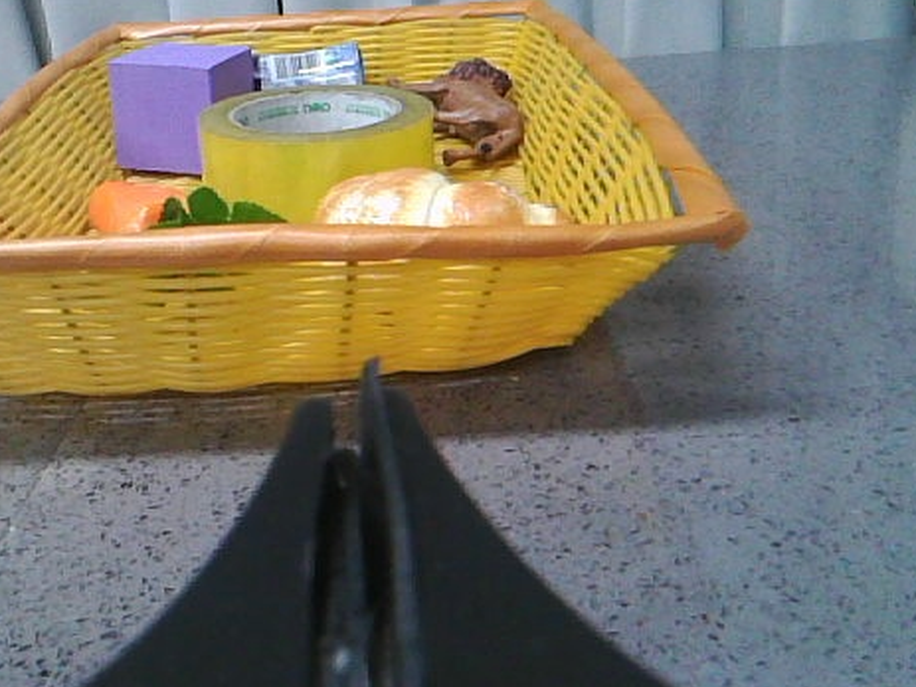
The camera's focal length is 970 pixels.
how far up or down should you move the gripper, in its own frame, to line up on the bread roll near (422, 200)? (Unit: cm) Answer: 4.1 centimetres down
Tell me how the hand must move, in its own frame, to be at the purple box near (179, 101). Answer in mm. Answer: 89 millimetres to the left; 58 millimetres down; 401 millimetres forward
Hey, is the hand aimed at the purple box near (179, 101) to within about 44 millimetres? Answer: no
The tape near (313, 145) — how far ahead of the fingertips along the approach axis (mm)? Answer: roughly 291 millimetres
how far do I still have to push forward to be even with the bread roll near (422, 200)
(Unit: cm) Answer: roughly 20.5 centimetres
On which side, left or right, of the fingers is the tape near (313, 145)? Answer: left
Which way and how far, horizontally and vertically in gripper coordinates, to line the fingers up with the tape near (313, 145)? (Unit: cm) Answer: 1.5 centimetres to the left; 4.8 centimetres down
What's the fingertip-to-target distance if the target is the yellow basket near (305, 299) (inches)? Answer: roughly 6.4 inches
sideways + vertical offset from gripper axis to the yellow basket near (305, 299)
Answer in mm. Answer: 13 millimetres to the left; 53 millimetres down
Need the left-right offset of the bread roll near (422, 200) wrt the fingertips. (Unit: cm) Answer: 2.4 centimetres to the right
